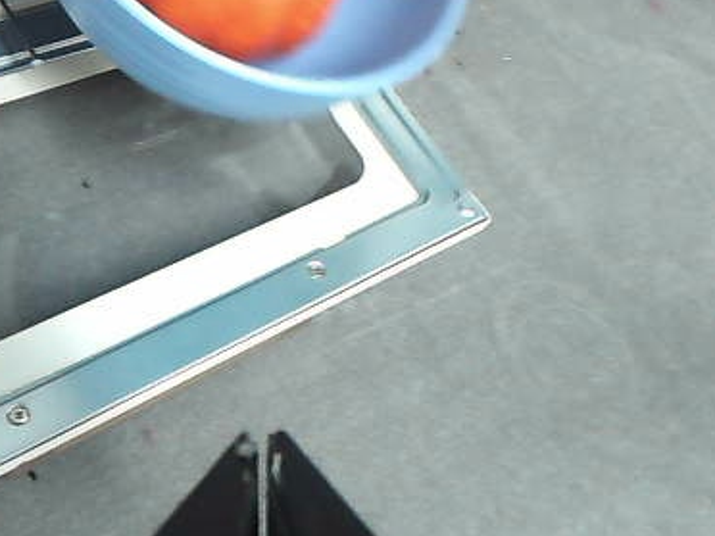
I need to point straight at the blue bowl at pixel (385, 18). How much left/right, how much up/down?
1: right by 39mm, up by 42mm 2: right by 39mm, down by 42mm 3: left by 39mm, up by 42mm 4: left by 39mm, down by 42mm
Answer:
1: right by 39mm, up by 42mm
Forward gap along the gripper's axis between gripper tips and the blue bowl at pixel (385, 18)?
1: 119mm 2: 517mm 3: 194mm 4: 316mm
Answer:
3: 194mm
